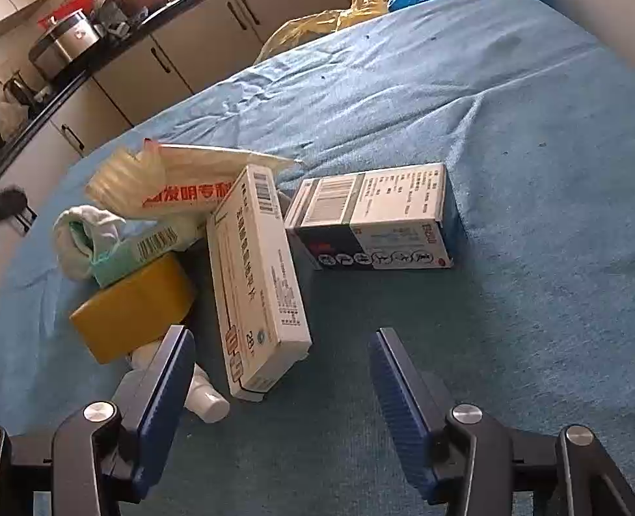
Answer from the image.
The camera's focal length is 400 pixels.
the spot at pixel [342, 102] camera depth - 31.4cm
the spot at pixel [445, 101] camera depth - 25.7cm
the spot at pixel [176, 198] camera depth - 21.7cm
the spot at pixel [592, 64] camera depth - 21.5cm
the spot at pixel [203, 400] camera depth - 16.5cm
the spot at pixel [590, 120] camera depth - 19.0cm
